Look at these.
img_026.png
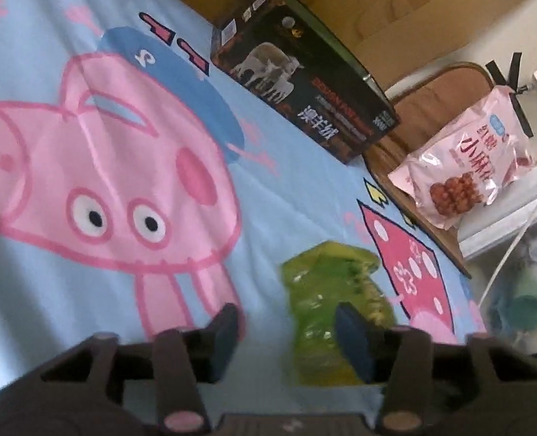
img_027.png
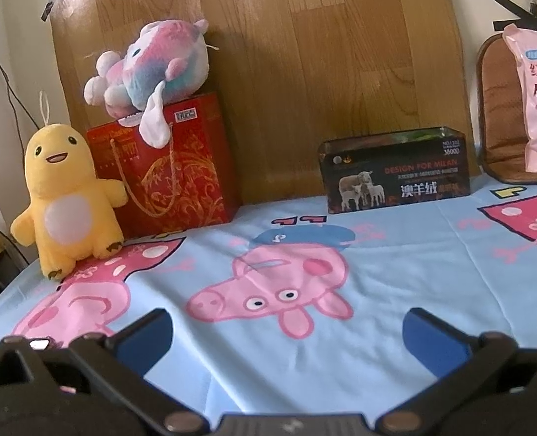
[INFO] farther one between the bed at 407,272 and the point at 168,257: The point at 168,257
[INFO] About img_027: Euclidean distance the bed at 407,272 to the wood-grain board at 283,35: 0.418 meters
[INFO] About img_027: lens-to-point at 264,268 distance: 0.370 meters
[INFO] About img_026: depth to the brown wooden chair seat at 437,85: 0.473 meters
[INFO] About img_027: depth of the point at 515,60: 0.454 meters
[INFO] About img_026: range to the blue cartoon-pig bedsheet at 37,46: 0.151 meters
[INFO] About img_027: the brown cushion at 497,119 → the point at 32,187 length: 0.713 meters
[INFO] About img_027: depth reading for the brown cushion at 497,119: 0.504 meters
